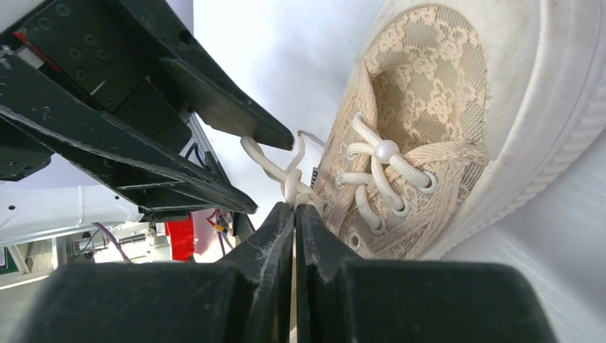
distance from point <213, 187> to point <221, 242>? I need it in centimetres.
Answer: around 54.4 centimeters
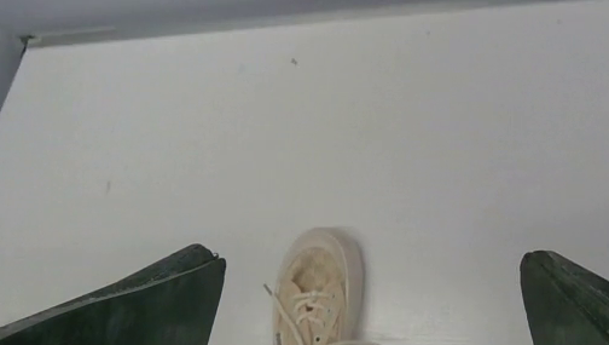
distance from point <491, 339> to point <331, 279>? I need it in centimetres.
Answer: around 18.4 centimeters
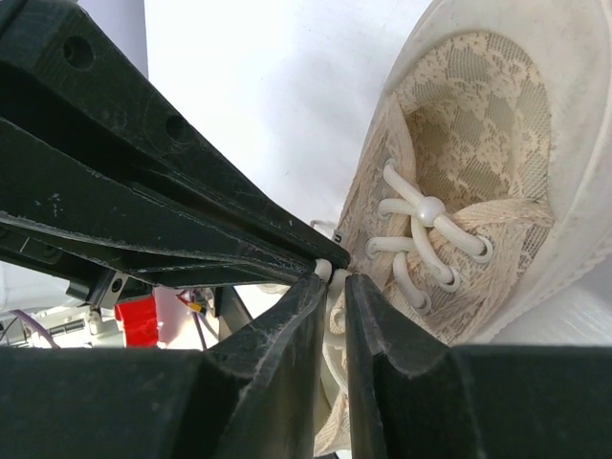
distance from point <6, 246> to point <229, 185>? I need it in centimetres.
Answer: around 6.3 centimeters
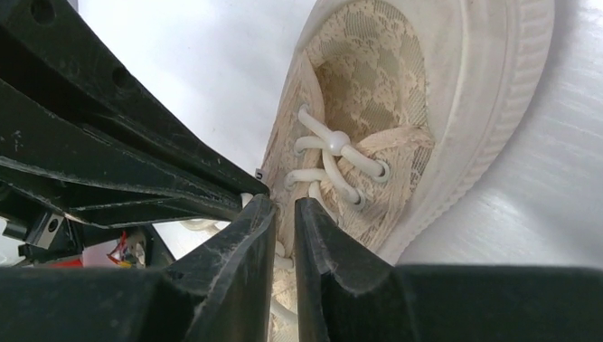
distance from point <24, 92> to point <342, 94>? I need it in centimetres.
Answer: around 12.1 centimeters
